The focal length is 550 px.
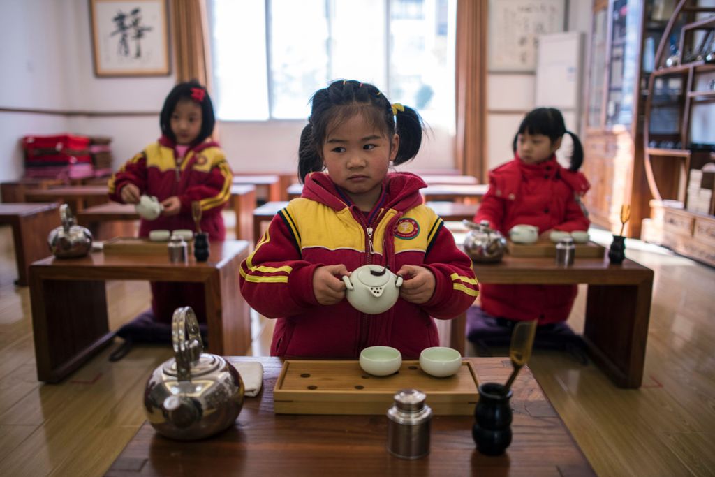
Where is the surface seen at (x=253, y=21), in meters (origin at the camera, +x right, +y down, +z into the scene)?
(-1.22, -2.56, 6.44)

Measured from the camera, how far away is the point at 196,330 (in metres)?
0.83

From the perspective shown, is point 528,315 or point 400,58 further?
point 400,58

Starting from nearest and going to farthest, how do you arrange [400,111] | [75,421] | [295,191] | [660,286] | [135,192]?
1. [400,111]
2. [75,421]
3. [135,192]
4. [660,286]
5. [295,191]

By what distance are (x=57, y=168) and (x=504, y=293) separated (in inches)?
195

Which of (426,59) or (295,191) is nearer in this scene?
(295,191)

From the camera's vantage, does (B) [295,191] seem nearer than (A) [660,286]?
No

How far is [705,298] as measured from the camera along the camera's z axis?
3.13 m

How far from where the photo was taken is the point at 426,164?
6773mm

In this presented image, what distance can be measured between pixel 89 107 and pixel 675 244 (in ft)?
20.7

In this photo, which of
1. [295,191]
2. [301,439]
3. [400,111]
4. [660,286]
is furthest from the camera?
[295,191]

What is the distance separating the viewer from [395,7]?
21.2 feet

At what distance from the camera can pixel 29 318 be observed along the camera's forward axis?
9.36 ft

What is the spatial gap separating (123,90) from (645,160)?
18.5 feet

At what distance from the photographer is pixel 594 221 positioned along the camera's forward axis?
5461 millimetres

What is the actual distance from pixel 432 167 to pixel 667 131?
2.79 meters

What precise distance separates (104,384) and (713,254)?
376 centimetres

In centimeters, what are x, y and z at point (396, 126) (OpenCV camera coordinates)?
(9, -26, 126)

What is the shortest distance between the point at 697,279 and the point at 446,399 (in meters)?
3.36

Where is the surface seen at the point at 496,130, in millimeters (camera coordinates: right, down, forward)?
(1669, -1295, 6566)

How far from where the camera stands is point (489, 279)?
1959mm

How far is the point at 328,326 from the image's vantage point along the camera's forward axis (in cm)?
113

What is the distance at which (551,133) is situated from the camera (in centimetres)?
230
